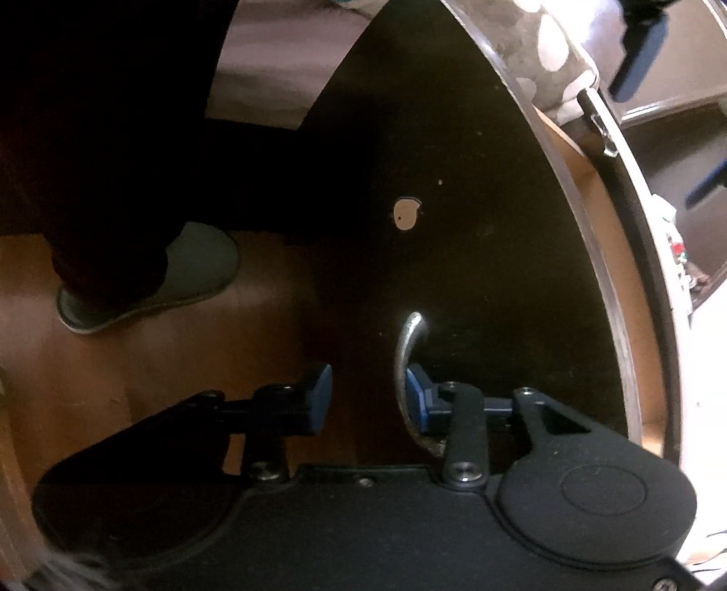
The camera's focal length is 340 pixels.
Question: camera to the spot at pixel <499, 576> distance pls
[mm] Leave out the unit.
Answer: 31

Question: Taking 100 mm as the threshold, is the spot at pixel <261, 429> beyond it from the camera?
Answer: No

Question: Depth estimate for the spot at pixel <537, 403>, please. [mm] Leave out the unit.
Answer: 88

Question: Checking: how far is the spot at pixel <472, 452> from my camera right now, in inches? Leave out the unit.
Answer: 3

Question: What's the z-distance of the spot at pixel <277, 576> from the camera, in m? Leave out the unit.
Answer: 0.03

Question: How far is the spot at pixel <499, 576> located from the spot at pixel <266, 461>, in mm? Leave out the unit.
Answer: 50

